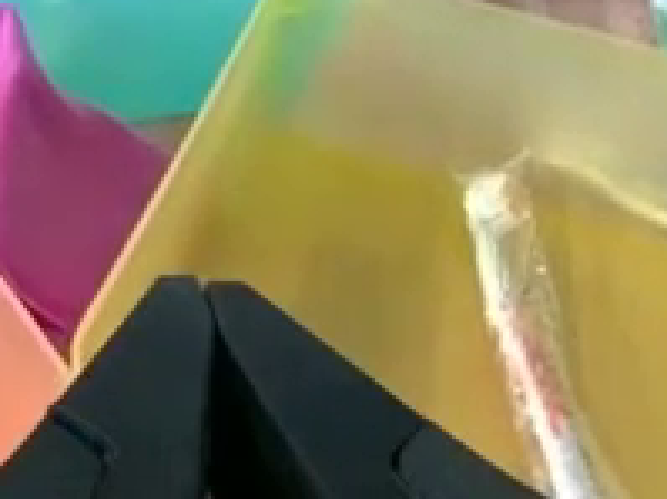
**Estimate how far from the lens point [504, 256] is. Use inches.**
Approximately 16.4 inches

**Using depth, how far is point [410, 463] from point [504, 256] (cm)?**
Approximately 35.0 centimetres

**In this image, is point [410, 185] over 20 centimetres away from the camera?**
Yes

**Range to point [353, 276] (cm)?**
Approximately 40.6 centimetres

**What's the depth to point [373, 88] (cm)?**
Approximately 47.1 centimetres

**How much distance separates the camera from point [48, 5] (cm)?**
Approximately 39.1 centimetres

